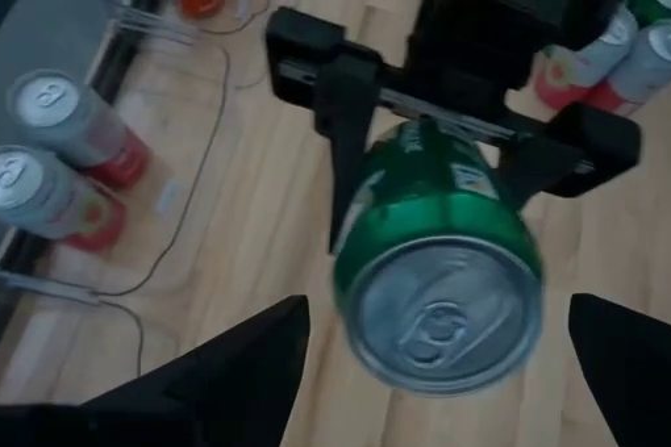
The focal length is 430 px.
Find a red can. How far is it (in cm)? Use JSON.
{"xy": [34, 195], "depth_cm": 33.3}
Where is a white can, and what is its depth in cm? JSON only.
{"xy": [663, 51], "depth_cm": 44.4}
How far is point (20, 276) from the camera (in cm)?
42.4
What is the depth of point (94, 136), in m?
0.373
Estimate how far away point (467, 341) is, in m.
0.120
